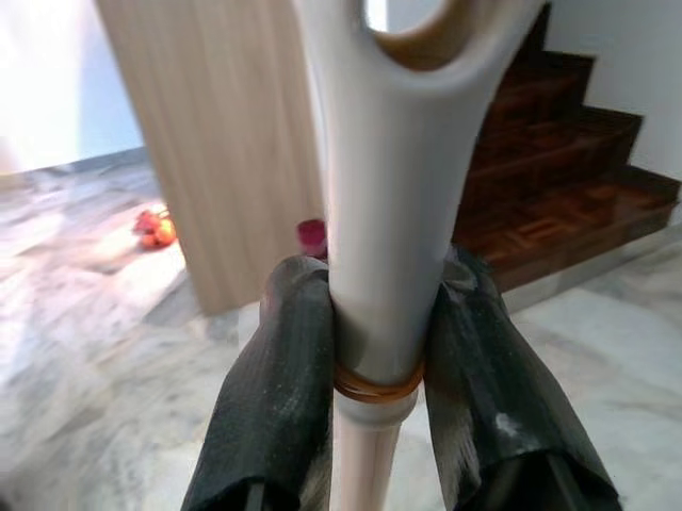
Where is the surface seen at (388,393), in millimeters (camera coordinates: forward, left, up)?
(89, -9, -29)

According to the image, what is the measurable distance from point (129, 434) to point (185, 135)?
2.427 feet

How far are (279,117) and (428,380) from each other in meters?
1.148

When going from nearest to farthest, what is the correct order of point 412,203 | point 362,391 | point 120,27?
point 412,203, point 362,391, point 120,27

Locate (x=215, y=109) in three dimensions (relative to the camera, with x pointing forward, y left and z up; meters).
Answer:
(1.077, 0.313, 0.354)

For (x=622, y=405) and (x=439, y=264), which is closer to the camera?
(x=439, y=264)

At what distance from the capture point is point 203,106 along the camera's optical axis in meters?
1.064

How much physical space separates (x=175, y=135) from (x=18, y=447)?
2.751ft

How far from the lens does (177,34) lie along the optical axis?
0.972m

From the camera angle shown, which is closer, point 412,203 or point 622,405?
point 412,203

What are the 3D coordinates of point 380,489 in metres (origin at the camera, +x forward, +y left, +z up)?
(0.129, -0.011, -0.070)

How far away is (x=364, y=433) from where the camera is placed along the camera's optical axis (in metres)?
0.102

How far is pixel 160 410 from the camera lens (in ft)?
3.591

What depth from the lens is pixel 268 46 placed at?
104.7 centimetres

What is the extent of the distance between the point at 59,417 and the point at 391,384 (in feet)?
4.301

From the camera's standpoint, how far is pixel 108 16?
91.7 centimetres

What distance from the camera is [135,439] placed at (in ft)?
3.373

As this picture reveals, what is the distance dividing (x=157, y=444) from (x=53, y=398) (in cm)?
37.9

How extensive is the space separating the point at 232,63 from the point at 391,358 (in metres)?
1.100

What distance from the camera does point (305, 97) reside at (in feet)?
3.759

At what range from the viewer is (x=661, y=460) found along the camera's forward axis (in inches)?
34.28

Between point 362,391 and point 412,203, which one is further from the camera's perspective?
point 362,391

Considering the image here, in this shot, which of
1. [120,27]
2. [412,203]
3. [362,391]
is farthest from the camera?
[120,27]
